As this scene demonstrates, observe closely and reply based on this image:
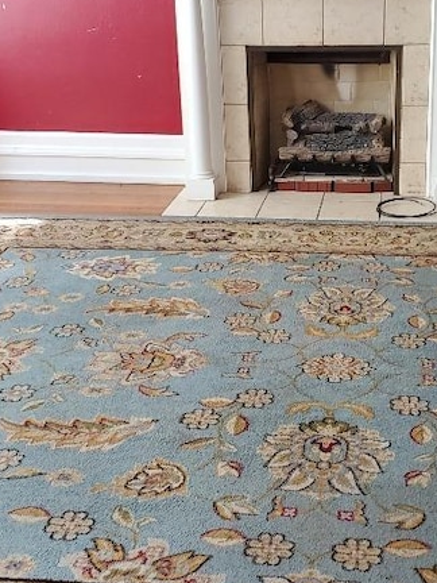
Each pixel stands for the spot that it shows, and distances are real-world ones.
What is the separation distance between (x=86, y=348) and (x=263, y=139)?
1.77 meters

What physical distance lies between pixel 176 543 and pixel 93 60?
2757 mm

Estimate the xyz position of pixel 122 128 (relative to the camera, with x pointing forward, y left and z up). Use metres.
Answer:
(4.13, 0.45, 0.77)

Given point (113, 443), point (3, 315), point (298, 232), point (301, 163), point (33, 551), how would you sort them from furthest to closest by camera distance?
1. point (301, 163)
2. point (298, 232)
3. point (3, 315)
4. point (113, 443)
5. point (33, 551)

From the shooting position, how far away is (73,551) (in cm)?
181

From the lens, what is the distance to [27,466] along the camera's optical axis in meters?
2.08

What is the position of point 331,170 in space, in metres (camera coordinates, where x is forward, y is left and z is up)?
(3.98, -0.52, 0.56)

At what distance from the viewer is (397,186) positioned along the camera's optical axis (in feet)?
12.4

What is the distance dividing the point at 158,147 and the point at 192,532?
2565 millimetres

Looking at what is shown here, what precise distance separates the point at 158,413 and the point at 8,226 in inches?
64.2

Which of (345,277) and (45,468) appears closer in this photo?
(45,468)

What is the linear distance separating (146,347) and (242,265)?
0.64 m

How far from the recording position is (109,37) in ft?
13.0

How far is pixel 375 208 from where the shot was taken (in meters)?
3.62

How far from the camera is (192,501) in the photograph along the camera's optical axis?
192 cm

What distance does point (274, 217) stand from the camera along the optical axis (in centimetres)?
356

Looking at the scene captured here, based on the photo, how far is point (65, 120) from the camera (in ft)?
13.7

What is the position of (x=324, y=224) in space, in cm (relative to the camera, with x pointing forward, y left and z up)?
(345, -42, 26)

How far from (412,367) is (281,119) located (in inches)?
79.4

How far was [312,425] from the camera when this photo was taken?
2131mm

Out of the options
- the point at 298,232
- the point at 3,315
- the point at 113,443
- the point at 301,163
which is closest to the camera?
the point at 113,443

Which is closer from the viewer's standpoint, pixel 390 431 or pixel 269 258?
pixel 390 431
